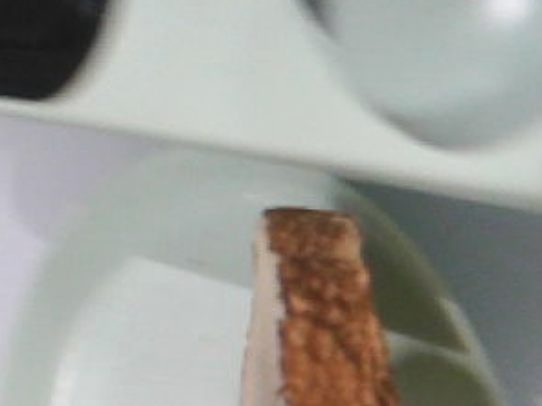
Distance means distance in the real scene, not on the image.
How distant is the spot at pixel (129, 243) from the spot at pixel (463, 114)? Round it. 18 cm.
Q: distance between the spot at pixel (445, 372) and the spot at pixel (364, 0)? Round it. 12 cm.
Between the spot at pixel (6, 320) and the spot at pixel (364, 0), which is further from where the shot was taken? The spot at pixel (6, 320).
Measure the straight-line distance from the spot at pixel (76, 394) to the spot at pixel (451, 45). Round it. 22 cm.
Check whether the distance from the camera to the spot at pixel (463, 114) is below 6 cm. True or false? False.
